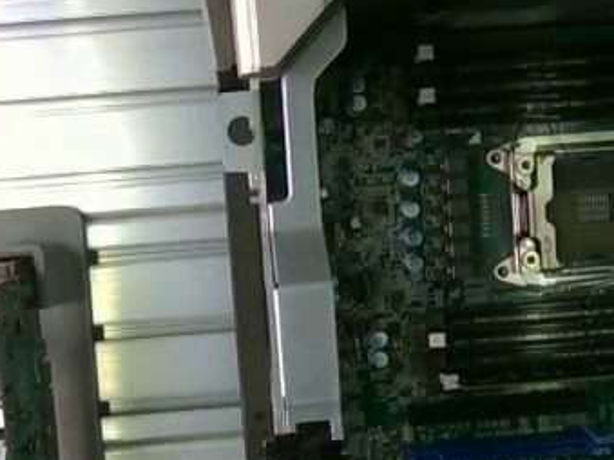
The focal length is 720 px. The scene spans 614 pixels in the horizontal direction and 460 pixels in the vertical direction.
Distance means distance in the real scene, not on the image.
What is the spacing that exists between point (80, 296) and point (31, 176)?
0.067m

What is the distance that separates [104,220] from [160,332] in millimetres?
65

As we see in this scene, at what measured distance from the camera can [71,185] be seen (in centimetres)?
36.2

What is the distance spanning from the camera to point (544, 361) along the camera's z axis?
1.176 ft

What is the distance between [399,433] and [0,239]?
22.4 cm

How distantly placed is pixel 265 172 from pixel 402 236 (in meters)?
0.150

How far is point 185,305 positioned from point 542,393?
185 mm

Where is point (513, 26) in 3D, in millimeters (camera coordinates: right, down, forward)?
(100, -99, 356)

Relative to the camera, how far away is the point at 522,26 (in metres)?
0.357

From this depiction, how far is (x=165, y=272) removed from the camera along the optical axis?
36.5cm

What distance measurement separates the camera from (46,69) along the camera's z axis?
36.1 centimetres

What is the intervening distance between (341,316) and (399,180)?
7.2 cm

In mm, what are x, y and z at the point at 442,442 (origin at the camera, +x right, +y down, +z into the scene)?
(68, 106, 355)

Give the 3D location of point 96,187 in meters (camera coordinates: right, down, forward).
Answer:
(-0.108, -0.022, 0.363)

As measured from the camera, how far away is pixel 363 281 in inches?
13.75

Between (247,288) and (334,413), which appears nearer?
(334,413)

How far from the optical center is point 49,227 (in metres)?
0.357

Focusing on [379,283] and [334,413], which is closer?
[334,413]

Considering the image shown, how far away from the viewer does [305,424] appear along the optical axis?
0.657 feet

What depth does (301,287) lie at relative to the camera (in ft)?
0.663

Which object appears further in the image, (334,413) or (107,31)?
(107,31)
